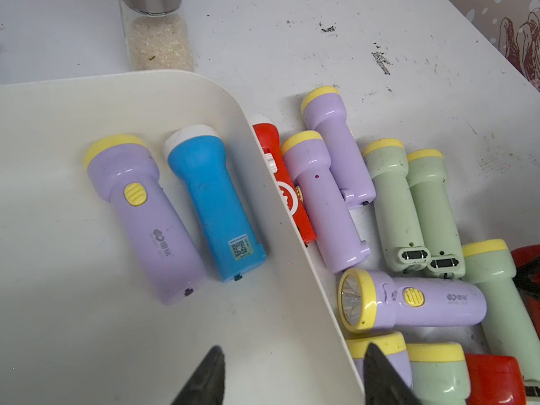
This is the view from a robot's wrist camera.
Q: What is the longest dimension of the lilac plastic flashlight seen at column 121, row 166? Tell me briefly.
A: Somewhere around 122mm.
Q: Could you estimate how far the lilac plastic flashlight seen at column 121, row 166 is from the camera? Tell me briefly.
A: About 196mm.
